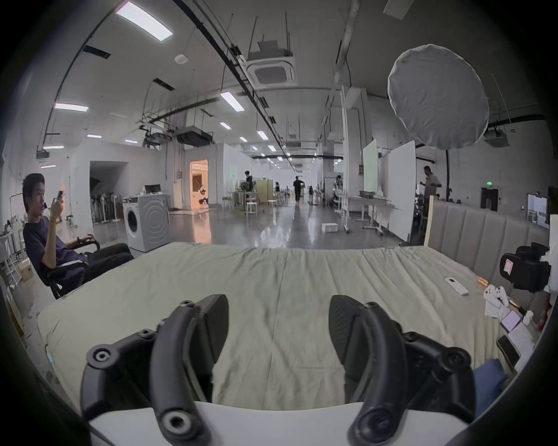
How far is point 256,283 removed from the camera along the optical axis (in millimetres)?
628

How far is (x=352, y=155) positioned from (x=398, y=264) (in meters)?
5.642

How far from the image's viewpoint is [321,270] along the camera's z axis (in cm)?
73.7

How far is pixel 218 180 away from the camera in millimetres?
6831

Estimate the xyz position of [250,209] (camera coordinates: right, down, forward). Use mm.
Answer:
(-907, -453, 5188)

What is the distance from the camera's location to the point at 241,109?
4.263 metres

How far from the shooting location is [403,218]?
2.467 m

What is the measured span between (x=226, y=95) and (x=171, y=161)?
4.426 meters

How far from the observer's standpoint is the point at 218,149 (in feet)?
21.601

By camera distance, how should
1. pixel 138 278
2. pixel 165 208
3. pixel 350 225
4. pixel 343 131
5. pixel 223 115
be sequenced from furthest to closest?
pixel 223 115
pixel 343 131
pixel 350 225
pixel 165 208
pixel 138 278

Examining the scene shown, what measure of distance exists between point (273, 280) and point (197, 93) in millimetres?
6372

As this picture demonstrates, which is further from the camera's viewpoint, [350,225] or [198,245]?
[350,225]

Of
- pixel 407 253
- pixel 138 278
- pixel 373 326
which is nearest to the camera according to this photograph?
pixel 373 326

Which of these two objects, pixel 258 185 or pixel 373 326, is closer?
pixel 373 326

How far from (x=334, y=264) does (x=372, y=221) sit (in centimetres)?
360.1

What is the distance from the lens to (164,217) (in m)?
2.265

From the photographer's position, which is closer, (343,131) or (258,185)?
(343,131)

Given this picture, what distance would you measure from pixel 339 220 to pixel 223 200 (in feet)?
14.403

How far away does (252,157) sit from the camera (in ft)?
25.001

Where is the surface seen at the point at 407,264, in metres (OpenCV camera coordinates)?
(0.703, 0.221, 0.712)

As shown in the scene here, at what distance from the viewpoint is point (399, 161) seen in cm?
250.1

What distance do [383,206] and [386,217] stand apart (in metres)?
0.288

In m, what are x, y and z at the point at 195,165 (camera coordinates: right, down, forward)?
(-3.980, -2.751, 6.928)
